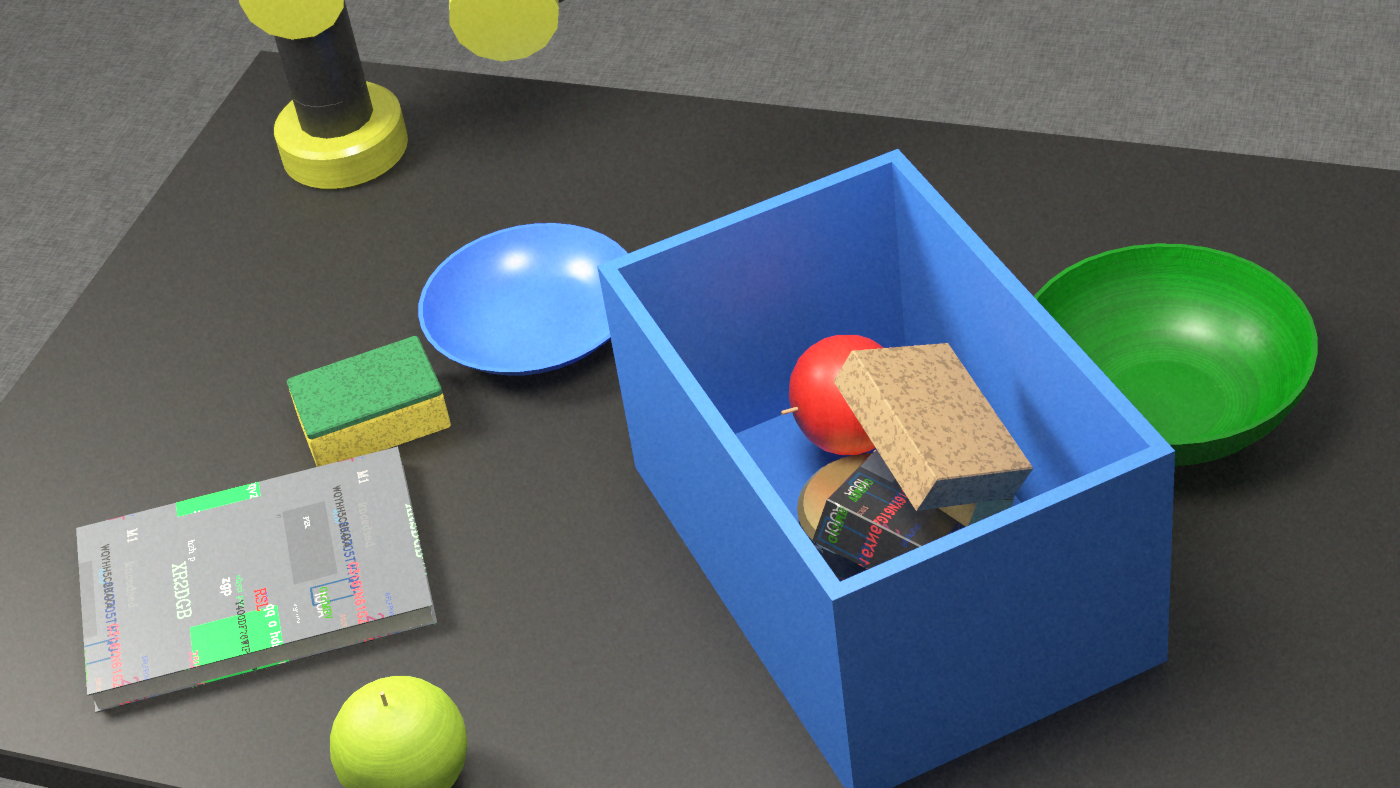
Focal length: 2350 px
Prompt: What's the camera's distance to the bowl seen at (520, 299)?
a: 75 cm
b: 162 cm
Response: b

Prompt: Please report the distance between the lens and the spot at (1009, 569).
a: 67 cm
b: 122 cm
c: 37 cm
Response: b

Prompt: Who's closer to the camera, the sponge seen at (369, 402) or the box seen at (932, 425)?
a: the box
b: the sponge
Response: a

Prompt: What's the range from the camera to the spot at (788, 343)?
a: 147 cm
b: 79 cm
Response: a

